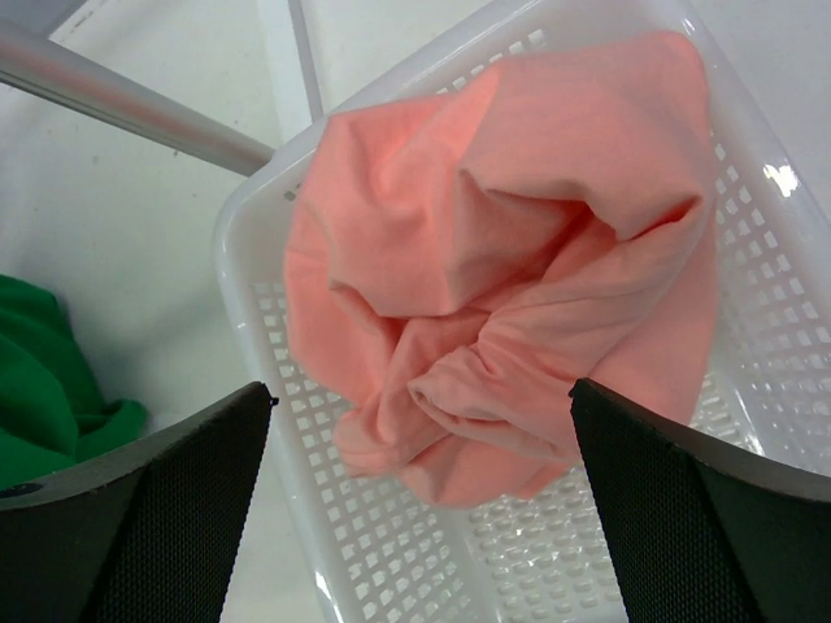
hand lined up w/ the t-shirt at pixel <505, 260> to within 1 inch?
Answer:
No
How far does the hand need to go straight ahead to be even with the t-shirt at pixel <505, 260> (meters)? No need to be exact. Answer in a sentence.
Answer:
The along-axis distance from the fingertips to the t-shirt at pixel <505, 260> works out to 0.07 meters.
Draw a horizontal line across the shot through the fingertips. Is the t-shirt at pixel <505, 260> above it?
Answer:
Yes.
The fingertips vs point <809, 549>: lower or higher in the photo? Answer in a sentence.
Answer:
The fingertips are higher in the photo.
